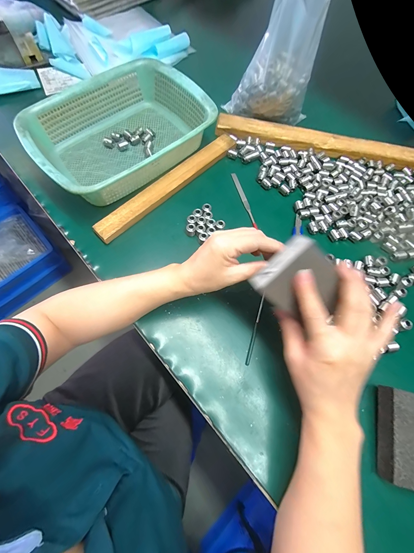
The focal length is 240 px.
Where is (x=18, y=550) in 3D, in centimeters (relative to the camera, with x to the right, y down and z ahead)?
(-10.6, 15.3, 13.5)

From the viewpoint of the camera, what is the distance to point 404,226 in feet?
1.338

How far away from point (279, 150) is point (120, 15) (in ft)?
1.995

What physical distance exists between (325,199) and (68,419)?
0.487 m

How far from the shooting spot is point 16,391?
241 millimetres

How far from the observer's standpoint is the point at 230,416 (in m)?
0.309

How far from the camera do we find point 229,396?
0.317m

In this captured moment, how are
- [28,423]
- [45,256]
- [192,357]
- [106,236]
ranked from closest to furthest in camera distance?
1. [28,423]
2. [192,357]
3. [106,236]
4. [45,256]

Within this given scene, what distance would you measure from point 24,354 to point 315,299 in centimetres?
30.3

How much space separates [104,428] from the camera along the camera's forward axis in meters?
0.261

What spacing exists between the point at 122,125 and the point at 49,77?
21.4 centimetres

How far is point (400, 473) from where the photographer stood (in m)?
0.281

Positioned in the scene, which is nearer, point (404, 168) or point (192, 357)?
point (192, 357)

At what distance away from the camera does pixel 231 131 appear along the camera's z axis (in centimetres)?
46.8

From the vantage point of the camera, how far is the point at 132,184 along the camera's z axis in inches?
15.24

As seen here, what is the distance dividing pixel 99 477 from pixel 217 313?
0.716 feet

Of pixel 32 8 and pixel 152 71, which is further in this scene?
pixel 32 8

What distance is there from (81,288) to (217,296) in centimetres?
19.0

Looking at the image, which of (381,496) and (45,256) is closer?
(381,496)

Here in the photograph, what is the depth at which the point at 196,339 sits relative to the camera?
340 millimetres

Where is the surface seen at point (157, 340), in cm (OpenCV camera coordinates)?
(-7.0, 8.7, 33.0)

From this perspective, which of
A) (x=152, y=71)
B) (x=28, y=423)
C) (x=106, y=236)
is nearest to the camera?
(x=28, y=423)

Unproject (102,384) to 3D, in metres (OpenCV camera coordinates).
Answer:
(-0.164, 0.167, 0.374)
